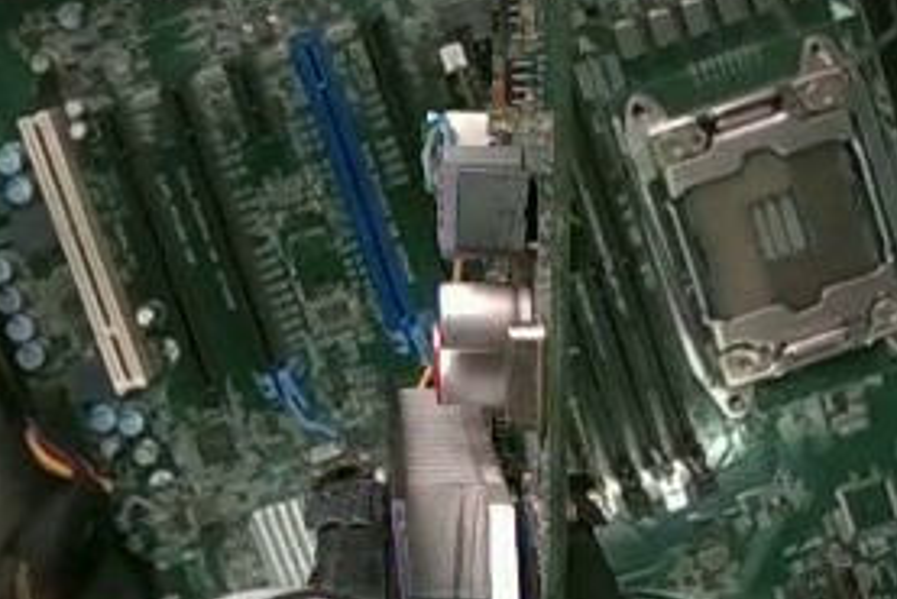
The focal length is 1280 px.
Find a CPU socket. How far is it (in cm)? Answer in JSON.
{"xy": [782, 247], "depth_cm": 38.4}
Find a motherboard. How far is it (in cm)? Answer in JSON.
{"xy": [840, 293], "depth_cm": 38.2}
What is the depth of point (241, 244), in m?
0.383
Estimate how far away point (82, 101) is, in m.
0.381
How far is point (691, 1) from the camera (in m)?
0.375
